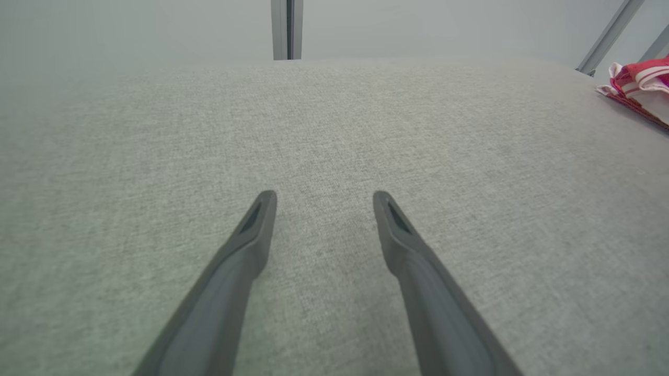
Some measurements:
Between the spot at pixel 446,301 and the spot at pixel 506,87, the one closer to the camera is the spot at pixel 446,301.
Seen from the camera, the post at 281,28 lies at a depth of 51.7 centimetres.
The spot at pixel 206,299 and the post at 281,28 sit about 57.3 centimetres from each other.
